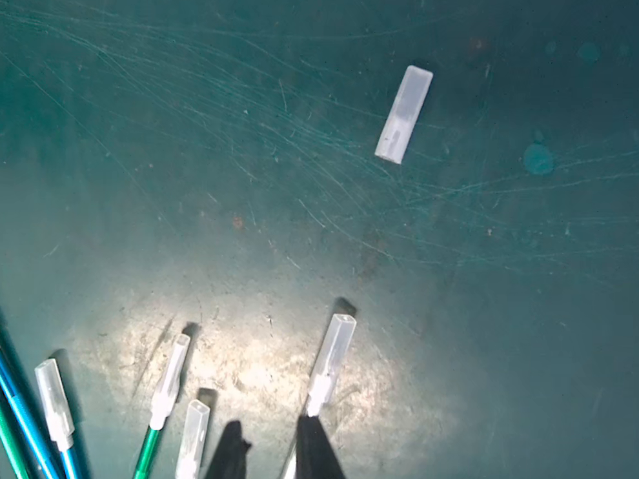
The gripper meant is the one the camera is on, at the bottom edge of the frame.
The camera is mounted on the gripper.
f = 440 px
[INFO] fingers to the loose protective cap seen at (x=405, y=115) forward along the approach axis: 0.132 meters
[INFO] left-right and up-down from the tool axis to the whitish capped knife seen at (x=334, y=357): right: 0.035 meters; down: 0.072 meters
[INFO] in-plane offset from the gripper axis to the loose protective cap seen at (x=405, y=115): right: 0.063 meters; up: 0.033 meters
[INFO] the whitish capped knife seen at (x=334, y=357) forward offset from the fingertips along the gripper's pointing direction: 0.099 meters
